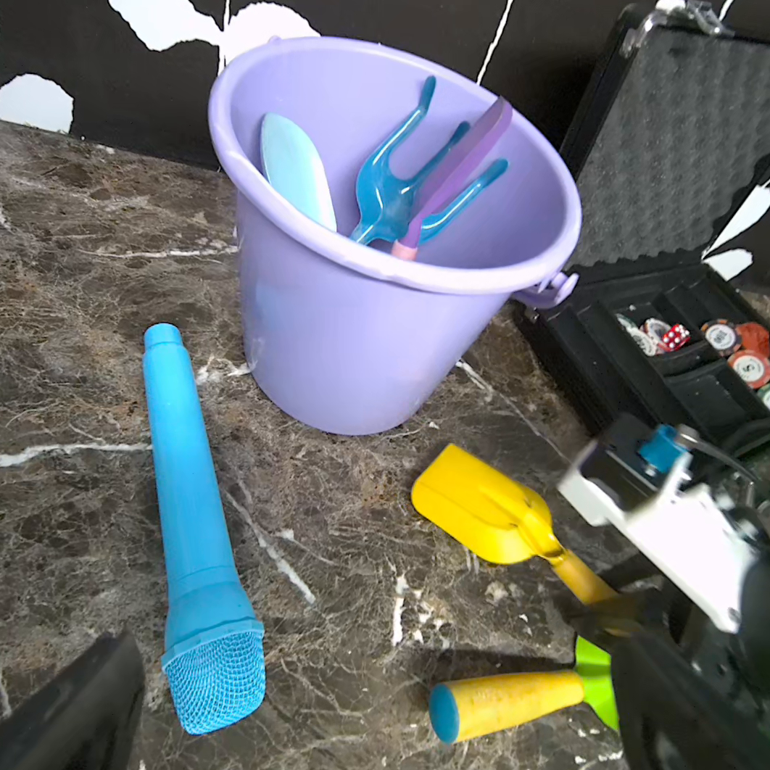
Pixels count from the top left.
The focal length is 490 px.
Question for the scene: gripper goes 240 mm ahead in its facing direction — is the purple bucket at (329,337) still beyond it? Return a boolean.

false

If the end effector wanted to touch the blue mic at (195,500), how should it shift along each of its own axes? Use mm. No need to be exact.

Using the gripper's own axes, the move from the fingertips to the blue mic at (195,500) is 99 mm left, 90 mm down and 152 mm forward.

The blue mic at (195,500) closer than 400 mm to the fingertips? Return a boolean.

true

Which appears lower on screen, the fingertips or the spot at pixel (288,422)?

The fingertips are lower in the photo.

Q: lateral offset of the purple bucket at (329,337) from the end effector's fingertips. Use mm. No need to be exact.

Roughly 24 mm left for the purple bucket at (329,337).

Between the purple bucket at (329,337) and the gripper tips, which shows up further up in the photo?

In the photo, the purple bucket at (329,337) appears further up.

